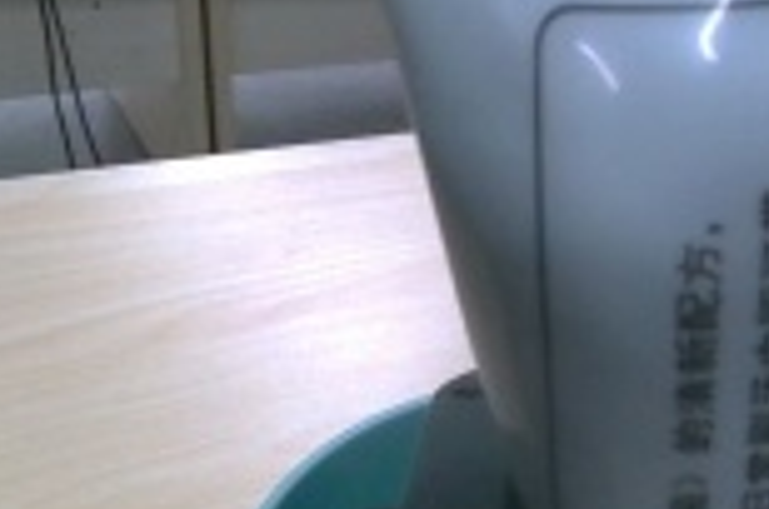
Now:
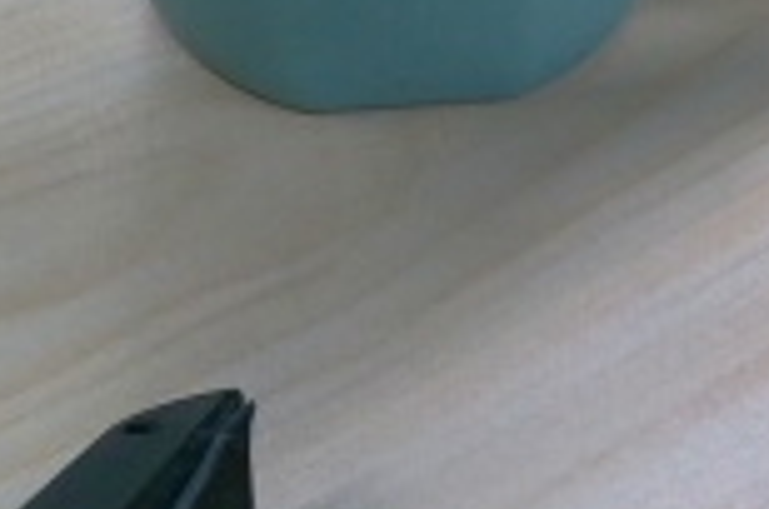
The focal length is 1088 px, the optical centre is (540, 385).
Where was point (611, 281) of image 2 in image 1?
out of view
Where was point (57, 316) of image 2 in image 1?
out of view
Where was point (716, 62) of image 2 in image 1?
out of view
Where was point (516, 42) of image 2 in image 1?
out of view
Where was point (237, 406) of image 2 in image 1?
on the gripper
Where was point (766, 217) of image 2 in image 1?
out of view
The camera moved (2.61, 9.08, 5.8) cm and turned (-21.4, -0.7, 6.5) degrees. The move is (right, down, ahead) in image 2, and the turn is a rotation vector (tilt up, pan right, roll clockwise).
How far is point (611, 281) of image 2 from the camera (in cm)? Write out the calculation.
Match in image 1: out of view, so can't triangulate
Depth by eye ≈ 12.8 cm
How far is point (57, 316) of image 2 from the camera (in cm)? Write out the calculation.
Match in image 1: out of view, so can't triangulate
Depth by eye ≈ 12.3 cm
